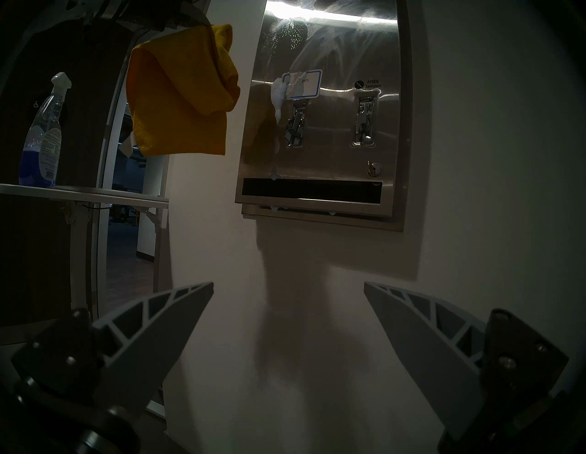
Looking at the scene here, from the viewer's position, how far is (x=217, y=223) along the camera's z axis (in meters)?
0.543

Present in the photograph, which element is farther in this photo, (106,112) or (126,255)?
(126,255)

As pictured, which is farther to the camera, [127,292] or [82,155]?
[127,292]

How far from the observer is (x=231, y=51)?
1.798 feet

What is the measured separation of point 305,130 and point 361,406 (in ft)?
1.722

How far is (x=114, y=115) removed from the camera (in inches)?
59.15

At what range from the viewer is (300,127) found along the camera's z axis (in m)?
0.401

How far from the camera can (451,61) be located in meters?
0.330

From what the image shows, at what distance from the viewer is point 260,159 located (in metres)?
0.439

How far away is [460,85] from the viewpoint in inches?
12.85

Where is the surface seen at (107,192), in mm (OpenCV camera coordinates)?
(-438, -79, 484)

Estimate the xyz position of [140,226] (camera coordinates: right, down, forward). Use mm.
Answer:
(-2638, 23, 3740)

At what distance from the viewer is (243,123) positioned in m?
0.517

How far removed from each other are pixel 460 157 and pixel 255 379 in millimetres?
605

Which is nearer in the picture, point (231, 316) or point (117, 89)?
point (231, 316)

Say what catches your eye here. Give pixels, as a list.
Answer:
- spray bottle [44,136]

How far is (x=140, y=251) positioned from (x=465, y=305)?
14.790 ft

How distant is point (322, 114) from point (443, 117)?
210 millimetres
